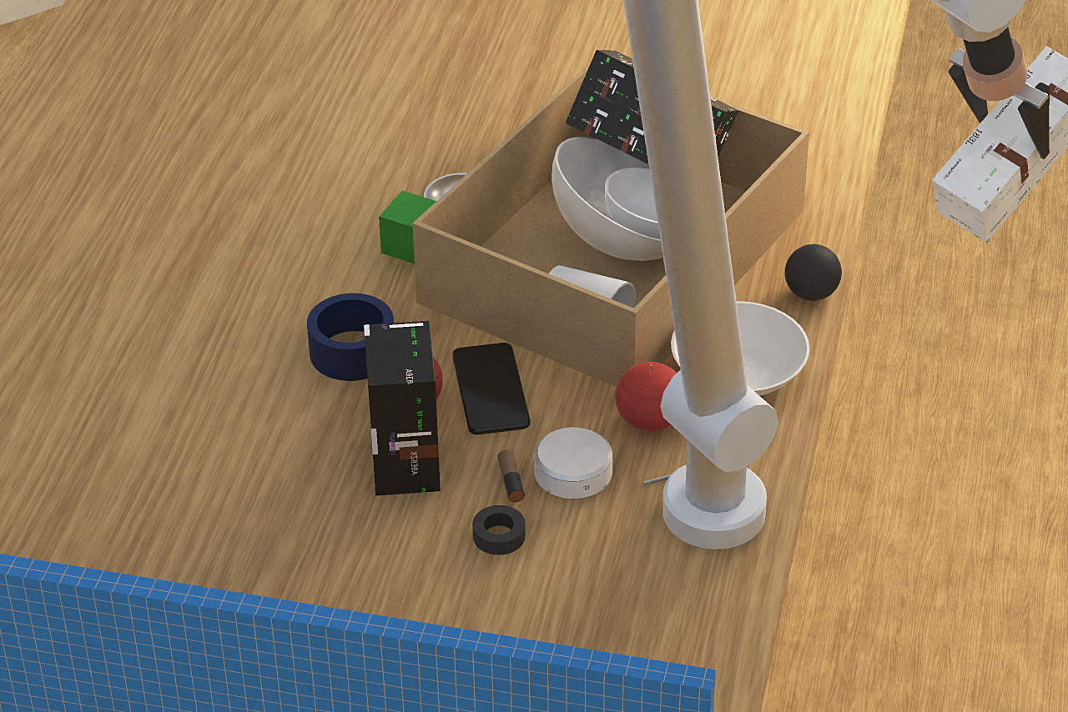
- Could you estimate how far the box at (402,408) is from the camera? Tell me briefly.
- The z-distance from the camera to the box at (402,408) is 8.8 feet.
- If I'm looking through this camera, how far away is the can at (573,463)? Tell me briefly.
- The can at (573,463) has a depth from the camera of 9.0 feet.
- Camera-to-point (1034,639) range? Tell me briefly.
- The camera is separated from point (1034,639) by 12.4 feet.
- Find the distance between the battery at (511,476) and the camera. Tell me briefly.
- Seen from the camera, the battery at (511,476) lies at a depth of 9.1 feet.
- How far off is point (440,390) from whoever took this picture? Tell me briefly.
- The distance from the camera to point (440,390) is 9.3 feet.
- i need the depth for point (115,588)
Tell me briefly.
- The z-distance from the camera to point (115,588) is 6.4 feet.
